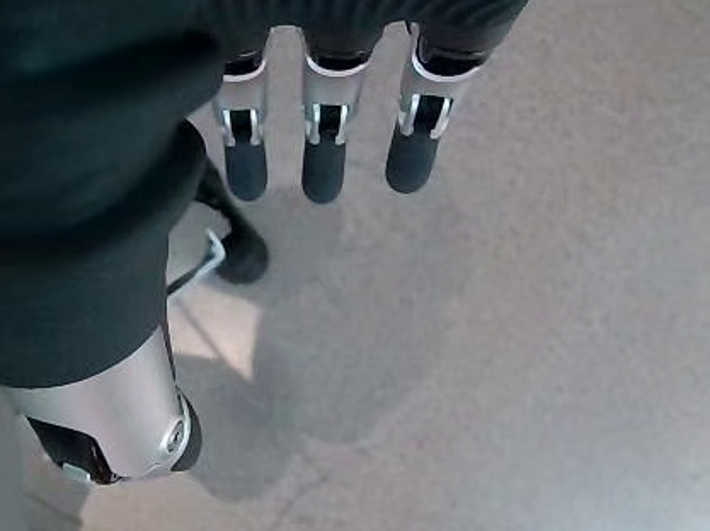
Please tell me the depth of the spot at pixel (x=550, y=441) as seen from the camera.
[A] 56.4 centimetres
[B] 29.0 centimetres
[A] 56.4 centimetres

In this image, which is closer: the spot at pixel (x=315, y=43) or the spot at pixel (x=160, y=319)?
[A] the spot at pixel (x=160, y=319)
[B] the spot at pixel (x=315, y=43)
[A] the spot at pixel (x=160, y=319)

Give me the range from the camera to the spot at pixel (x=409, y=242).
[A] 117.5 centimetres
[B] 53.9 centimetres
[B] 53.9 centimetres

How far into the scene is the spot at pixel (x=368, y=152), counting from the camera?
[A] 12.1 centimetres
[B] 25.4 centimetres
[C] 111.1 centimetres
[D] 53.1 centimetres
[D] 53.1 centimetres

Please tell me the depth of the spot at pixel (x=235, y=7) as seen from the camera.
[A] 8.4 centimetres
[B] 12.7 centimetres
[A] 8.4 centimetres

depth from camera for the spot at pixel (x=671, y=439)
[A] 57.8 centimetres
[B] 122.4 centimetres
[C] 548.8 centimetres
[D] 259.2 centimetres
[A] 57.8 centimetres

How long would a straight line from the spot at pixel (x=368, y=152) to the spot at pixel (x=671, y=439) be?
[A] 25.8 centimetres
[B] 41.0 centimetres
[B] 41.0 centimetres

